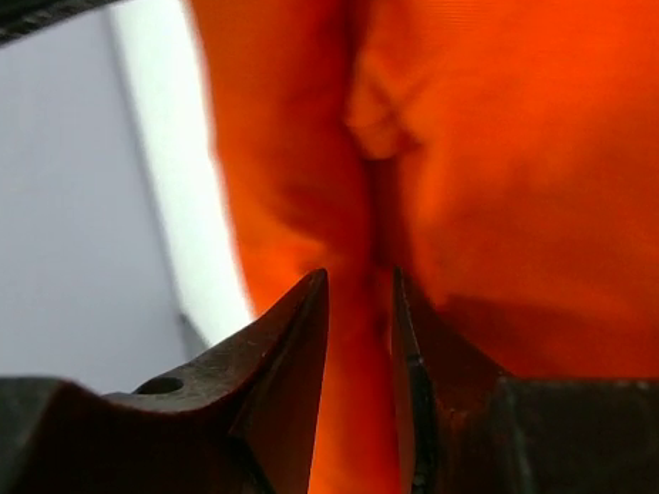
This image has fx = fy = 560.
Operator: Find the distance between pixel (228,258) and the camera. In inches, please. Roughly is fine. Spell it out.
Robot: fifteen inches
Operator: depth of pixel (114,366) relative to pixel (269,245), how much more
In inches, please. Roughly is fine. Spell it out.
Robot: nineteen inches
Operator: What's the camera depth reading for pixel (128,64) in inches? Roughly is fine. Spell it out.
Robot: twenty-one inches
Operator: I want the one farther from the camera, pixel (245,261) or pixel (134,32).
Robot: pixel (134,32)
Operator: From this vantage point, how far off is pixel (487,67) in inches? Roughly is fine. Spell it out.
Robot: four inches
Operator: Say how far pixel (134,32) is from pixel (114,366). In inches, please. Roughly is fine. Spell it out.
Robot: fourteen inches
